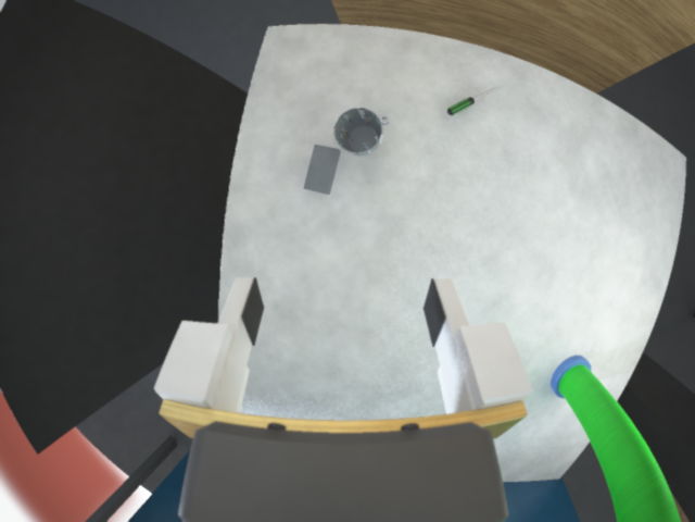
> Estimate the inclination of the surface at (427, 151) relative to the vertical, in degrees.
90
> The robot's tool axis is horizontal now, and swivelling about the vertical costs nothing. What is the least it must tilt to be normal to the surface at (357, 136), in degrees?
89
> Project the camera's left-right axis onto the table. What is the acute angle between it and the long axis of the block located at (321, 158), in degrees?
76
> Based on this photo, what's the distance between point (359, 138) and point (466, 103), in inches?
7
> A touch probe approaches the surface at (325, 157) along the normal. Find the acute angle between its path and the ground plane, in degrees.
90
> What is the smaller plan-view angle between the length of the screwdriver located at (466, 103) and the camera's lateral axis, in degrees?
32
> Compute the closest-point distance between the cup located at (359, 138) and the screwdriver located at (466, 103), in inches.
4
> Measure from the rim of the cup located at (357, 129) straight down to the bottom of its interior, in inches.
2
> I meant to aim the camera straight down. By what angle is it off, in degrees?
15
